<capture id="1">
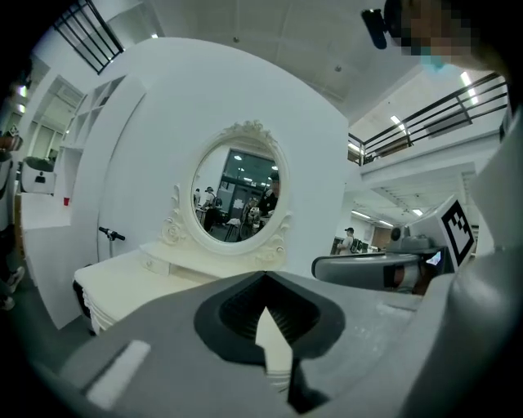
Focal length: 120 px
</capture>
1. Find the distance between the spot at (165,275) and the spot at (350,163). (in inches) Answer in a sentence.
The actual distance between the spot at (165,275) and the spot at (350,163) is close to 135.5 inches.
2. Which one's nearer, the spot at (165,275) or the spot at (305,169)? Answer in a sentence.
Out of the spot at (165,275) and the spot at (305,169), closest to the camera is the spot at (165,275).
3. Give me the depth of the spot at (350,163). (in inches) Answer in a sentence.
From the lens, the spot at (350,163) is about 94.6 inches away.
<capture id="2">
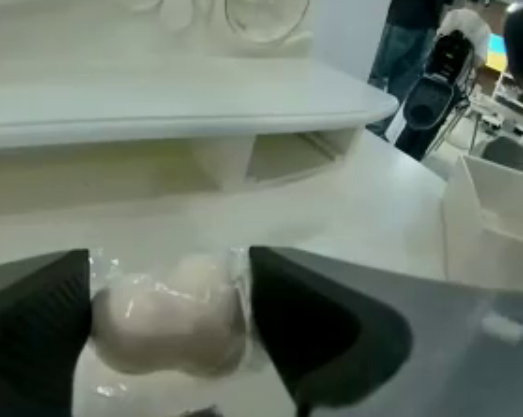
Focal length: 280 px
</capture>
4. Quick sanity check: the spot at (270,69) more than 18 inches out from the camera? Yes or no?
no
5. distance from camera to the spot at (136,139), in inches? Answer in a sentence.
From the lens, the spot at (136,139) is about 5.3 inches away.
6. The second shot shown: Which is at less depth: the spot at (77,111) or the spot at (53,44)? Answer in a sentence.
Measured from the camera, the closer of the spot at (77,111) and the spot at (53,44) is the spot at (77,111).
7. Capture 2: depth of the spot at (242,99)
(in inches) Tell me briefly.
The spot at (242,99) sits 7.2 inches from the camera.
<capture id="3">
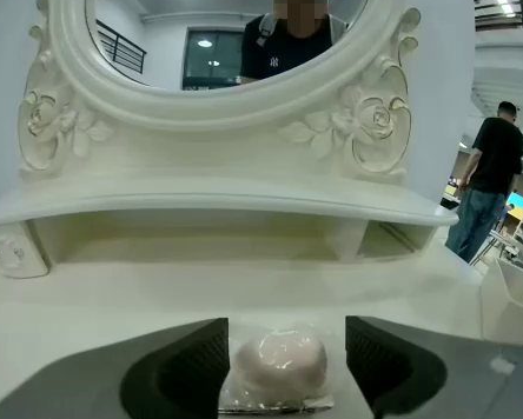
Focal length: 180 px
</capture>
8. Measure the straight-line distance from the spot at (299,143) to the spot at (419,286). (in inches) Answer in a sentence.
The distance separating the spot at (299,143) and the spot at (419,286) is roughly 10.0 inches.
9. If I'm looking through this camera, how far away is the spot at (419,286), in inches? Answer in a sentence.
The picture puts the spot at (419,286) at a depth of 6.4 inches.
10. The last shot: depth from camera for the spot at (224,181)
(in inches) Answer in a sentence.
The distance between the lens and the spot at (224,181) is 6.9 inches.
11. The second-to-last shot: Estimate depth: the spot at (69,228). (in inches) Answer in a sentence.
The spot at (69,228) appears at a camera distance of 6.7 inches.
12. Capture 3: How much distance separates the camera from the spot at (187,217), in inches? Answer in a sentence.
The picture puts the spot at (187,217) at a depth of 9.7 inches.
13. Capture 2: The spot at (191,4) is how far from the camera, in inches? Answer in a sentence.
The spot at (191,4) has a depth from the camera of 7.9 inches.
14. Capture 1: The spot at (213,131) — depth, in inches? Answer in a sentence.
In camera coordinates, the spot at (213,131) has a depth of 22.7 inches.
